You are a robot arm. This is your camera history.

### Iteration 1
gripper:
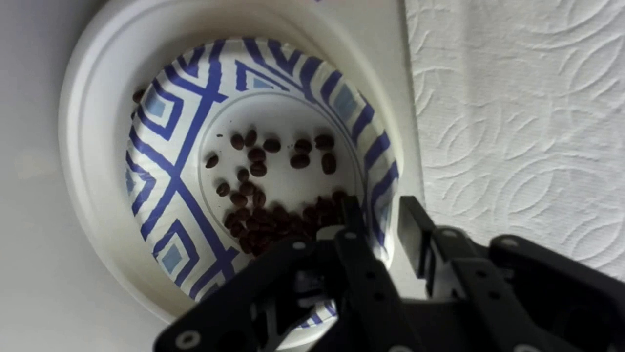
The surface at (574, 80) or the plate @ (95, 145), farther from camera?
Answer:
plate @ (95, 145)
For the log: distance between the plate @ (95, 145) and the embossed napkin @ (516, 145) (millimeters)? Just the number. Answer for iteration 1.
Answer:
243
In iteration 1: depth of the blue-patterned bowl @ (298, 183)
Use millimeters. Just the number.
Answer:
203

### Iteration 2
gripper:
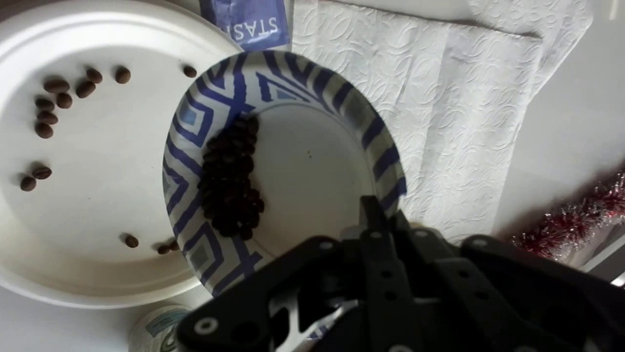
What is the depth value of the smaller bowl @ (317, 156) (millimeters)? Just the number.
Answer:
185

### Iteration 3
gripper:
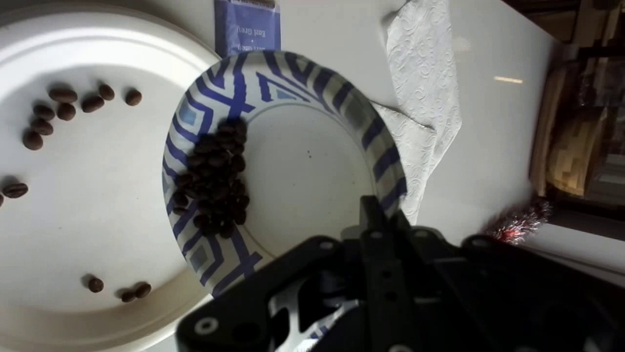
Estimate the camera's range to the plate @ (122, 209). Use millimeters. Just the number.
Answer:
241

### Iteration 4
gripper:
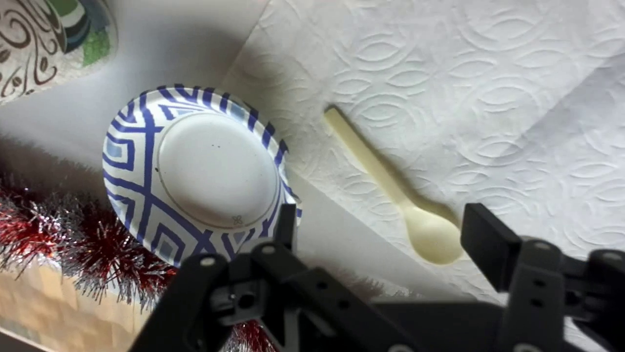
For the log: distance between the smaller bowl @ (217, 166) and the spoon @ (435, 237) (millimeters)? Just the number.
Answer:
167
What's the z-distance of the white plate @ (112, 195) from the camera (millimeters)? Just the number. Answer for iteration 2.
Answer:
265
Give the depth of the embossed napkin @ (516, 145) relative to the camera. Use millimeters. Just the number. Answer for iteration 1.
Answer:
167
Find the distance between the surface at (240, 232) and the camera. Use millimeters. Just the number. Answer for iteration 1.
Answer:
219
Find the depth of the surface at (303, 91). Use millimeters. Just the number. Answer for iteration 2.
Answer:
167
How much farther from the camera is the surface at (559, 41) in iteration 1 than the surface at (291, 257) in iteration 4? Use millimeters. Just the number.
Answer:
36
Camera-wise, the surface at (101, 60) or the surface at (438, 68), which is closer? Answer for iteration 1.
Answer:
surface at (438, 68)
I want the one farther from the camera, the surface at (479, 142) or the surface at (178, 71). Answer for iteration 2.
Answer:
surface at (479, 142)
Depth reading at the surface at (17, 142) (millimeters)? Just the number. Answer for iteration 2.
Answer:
221
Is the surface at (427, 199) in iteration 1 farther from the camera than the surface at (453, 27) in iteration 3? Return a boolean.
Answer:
False
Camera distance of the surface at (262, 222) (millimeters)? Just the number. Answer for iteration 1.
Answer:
212
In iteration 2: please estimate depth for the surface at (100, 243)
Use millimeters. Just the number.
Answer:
271
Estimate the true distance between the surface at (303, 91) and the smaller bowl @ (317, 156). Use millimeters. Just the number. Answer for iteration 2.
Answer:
35
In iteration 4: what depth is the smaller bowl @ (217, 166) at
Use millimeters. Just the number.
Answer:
257
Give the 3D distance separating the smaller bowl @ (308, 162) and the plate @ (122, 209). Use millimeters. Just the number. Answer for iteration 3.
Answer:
139
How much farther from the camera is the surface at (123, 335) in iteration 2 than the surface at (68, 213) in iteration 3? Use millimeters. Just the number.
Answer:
86
